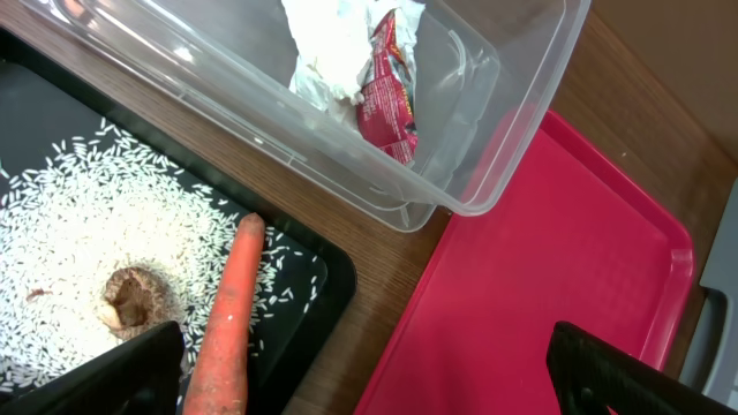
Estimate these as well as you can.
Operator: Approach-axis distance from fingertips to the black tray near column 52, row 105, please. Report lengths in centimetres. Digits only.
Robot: 16.1
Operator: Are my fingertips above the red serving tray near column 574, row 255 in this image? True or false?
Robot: false
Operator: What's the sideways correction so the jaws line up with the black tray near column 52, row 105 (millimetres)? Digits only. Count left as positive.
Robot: +195
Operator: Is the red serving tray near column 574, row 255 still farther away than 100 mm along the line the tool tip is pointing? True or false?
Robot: true
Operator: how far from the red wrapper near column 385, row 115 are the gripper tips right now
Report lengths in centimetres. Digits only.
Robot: 18.0
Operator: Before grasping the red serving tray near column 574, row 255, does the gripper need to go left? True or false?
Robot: false
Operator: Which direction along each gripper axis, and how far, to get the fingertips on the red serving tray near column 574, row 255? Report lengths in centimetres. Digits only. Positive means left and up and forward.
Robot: -20.4, -13.2, +24.2
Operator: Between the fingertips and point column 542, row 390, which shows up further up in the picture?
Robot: the fingertips
